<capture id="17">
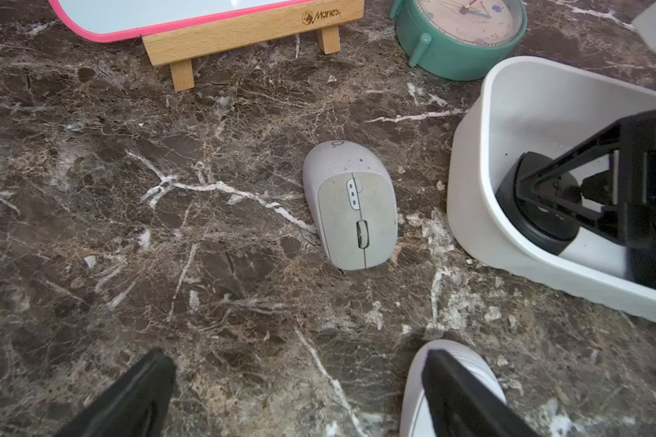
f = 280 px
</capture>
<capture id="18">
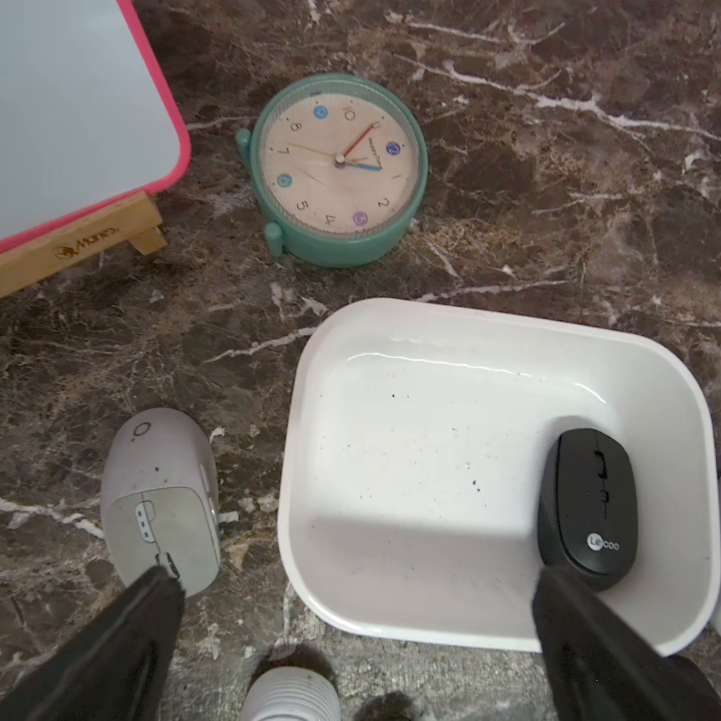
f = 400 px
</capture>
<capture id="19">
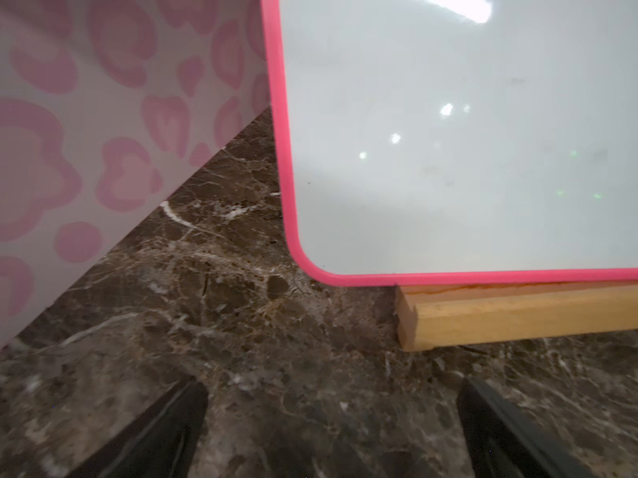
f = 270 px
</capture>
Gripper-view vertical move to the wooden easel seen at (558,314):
up
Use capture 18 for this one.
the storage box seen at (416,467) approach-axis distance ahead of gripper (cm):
15.4
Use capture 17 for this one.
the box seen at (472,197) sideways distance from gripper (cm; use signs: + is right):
12.0
